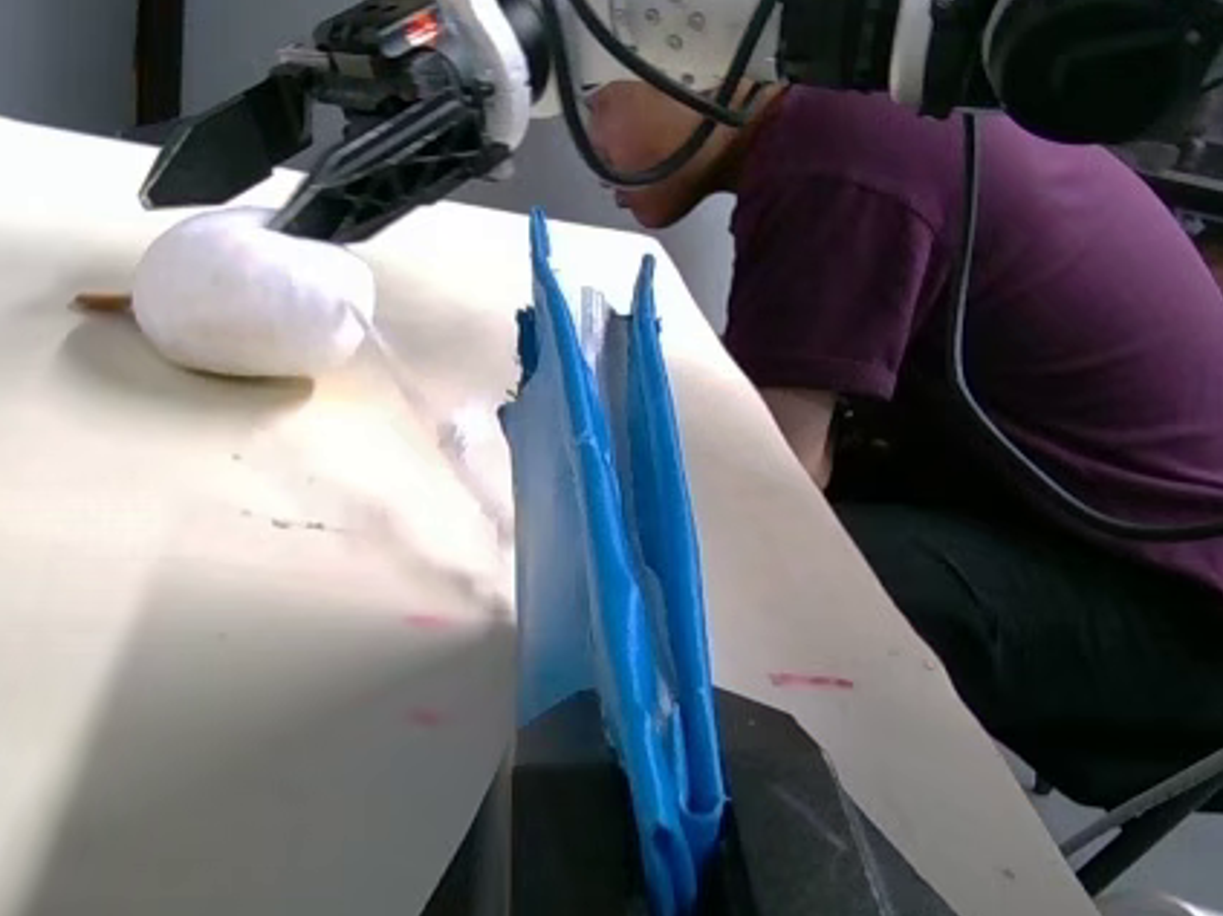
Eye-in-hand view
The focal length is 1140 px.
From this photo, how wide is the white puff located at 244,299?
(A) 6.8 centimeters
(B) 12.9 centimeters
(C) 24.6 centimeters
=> (A)
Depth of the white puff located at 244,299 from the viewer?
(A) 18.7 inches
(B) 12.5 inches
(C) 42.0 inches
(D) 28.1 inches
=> (B)
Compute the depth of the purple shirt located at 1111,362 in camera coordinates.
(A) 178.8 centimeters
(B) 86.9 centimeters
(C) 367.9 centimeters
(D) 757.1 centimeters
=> (B)
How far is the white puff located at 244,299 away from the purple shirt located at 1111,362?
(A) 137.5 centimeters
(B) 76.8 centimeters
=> (B)
